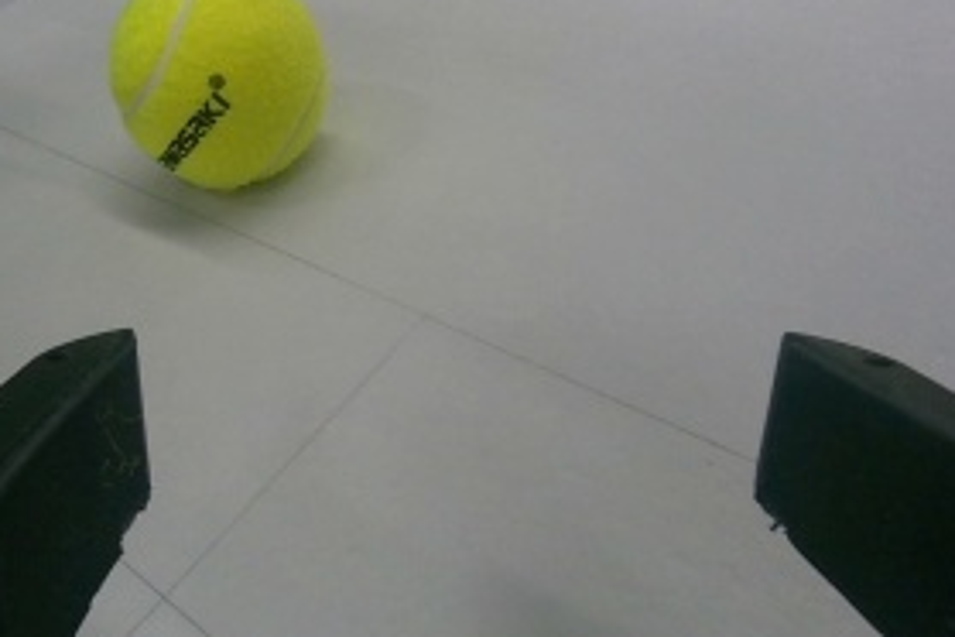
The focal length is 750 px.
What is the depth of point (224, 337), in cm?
20.3
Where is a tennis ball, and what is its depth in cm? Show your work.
Position in the image: (220, 63)
Edge pixels: (111, 75), (326, 75)
Size in pixels = 326 - 111 = 215 px
Physical size ≈ 6.2 cm
Distance = focal length · physical size / size in pixels = 750 · 6.2 / 215 = 21.6 cm
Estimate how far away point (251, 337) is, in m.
0.201
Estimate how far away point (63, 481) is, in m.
0.073
